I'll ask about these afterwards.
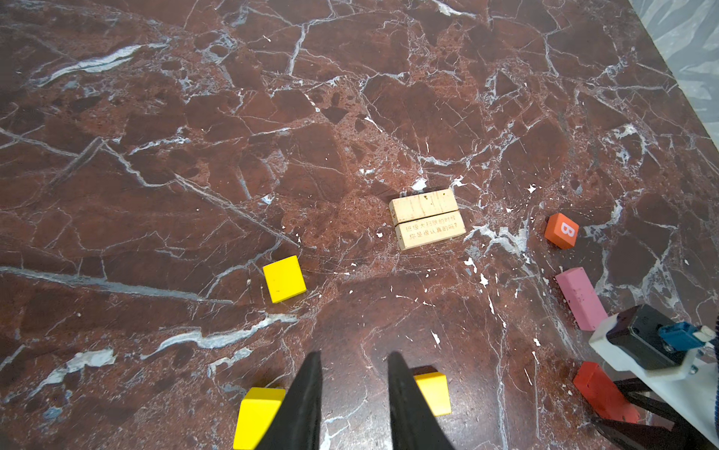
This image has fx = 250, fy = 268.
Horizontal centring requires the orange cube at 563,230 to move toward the left.
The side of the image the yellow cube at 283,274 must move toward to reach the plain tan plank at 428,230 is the right.
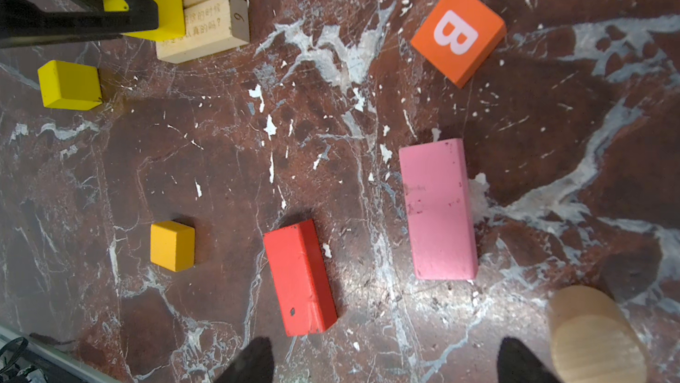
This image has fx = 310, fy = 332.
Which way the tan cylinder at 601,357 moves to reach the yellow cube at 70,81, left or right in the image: left.
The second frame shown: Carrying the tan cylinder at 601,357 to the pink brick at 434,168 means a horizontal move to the left in the frame.
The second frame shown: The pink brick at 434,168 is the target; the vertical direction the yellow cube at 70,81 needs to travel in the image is down.
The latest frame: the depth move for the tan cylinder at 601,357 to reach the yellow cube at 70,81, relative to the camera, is farther
